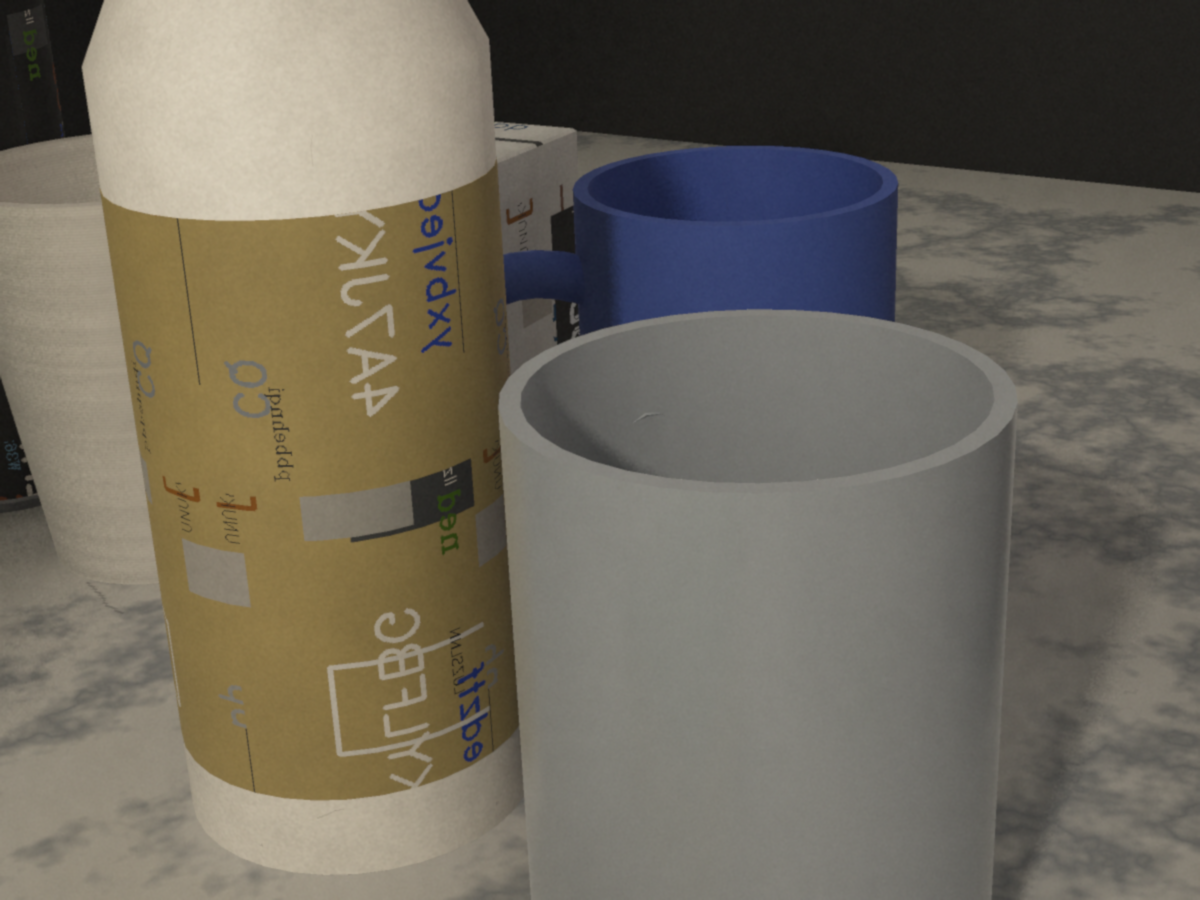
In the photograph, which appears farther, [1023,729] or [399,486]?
[1023,729]

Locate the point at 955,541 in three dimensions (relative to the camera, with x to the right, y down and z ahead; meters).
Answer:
(0.045, 0.012, 0.224)

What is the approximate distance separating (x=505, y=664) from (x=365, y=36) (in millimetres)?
111

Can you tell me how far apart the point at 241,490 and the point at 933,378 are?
0.353ft

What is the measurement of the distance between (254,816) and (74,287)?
0.428ft

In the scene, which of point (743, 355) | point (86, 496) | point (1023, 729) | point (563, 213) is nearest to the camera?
point (743, 355)

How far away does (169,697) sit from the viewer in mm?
362

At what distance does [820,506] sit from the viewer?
213 millimetres

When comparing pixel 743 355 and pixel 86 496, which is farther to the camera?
pixel 86 496

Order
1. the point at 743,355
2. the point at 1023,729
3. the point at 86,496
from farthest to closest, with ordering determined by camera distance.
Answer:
the point at 86,496 > the point at 1023,729 > the point at 743,355

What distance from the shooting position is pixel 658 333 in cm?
27.2

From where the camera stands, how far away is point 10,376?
39.5 centimetres

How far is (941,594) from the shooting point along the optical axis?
225mm

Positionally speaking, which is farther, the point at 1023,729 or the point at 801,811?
the point at 1023,729

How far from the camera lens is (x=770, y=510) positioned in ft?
0.697

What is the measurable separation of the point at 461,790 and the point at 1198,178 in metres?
0.490

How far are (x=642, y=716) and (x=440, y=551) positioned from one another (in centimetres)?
7.0

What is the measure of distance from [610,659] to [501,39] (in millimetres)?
658

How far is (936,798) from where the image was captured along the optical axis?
0.777 feet

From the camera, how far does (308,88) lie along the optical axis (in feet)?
0.830

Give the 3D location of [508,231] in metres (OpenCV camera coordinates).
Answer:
(-0.025, -0.059, 0.479)

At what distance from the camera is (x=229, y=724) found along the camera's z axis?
0.976ft

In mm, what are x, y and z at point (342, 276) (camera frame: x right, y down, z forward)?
(-38, -26, 264)
